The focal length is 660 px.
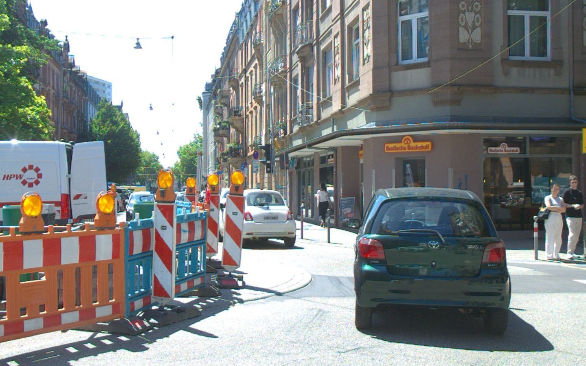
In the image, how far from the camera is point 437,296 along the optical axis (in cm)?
677

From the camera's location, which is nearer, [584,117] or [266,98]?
[584,117]

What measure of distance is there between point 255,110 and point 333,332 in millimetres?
52067

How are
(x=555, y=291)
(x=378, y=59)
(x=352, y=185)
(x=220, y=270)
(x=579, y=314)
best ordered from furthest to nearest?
1. (x=352, y=185)
2. (x=378, y=59)
3. (x=220, y=270)
4. (x=555, y=291)
5. (x=579, y=314)

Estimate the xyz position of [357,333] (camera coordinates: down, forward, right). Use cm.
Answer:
(150, 690, 67)

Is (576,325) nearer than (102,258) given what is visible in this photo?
No

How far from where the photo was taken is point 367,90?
23380 millimetres

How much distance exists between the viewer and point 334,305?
858 cm

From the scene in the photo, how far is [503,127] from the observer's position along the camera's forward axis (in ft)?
61.1

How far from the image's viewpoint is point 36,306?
777 centimetres

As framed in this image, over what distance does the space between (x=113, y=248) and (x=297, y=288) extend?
3.57 meters

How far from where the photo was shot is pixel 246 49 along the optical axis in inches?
2575

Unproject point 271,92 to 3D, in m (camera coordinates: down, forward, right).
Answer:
(-6.12, 46.41, -1.55)

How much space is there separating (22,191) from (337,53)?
1614 centimetres

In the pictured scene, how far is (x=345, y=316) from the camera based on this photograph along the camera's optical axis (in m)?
7.81

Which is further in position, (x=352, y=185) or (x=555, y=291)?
(x=352, y=185)

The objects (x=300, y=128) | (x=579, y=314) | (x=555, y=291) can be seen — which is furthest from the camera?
(x=300, y=128)

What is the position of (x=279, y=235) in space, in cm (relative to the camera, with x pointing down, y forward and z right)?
(129, 1686, -34)

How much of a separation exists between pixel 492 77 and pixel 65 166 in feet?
40.7

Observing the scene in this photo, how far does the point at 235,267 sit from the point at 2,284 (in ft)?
15.9

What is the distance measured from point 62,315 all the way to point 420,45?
16.5m

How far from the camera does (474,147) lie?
1963cm

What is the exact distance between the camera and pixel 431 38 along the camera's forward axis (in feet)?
68.5
